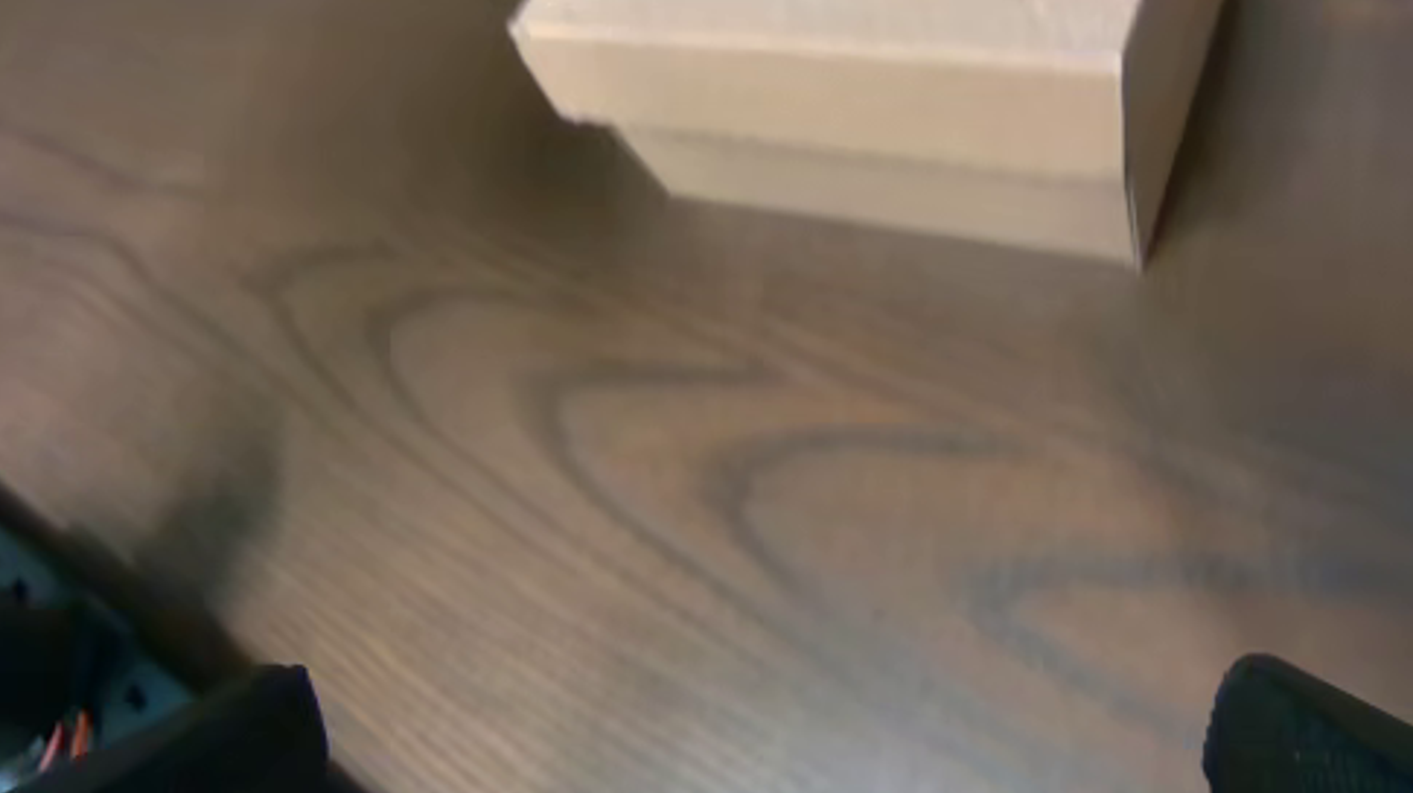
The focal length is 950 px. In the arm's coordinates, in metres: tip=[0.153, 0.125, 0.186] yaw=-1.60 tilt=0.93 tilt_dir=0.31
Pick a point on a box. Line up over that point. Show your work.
Box: pixel (875, 42)
Spot straight below the gripper: (1048, 785)
Error right in the image: about -0.007 m
Error up in the image: about 0.175 m
Image right, in the arm's axes = (cos(yaw), sin(yaw)) = (cos(-1.60), sin(-1.60)) = (-0.029, -1.000)
Image up, in the arm's axes = (-sin(yaw), cos(yaw)) = (1.000, -0.029)
Move = error right * image right + error up * image up = -0.007 * (-0.029, -1.000) + 0.175 * (1.000, -0.029) = (0.175, 0.002) m
New position = tip + move = (0.153, 0.125) + (0.175, 0.002) = (0.328, 0.127) m
Distance to move = sqrt(0.175^2 + 0.002^2) = 0.175 m
Already lined up (within 0.02 m)? 0.175 >= 0.02, so no
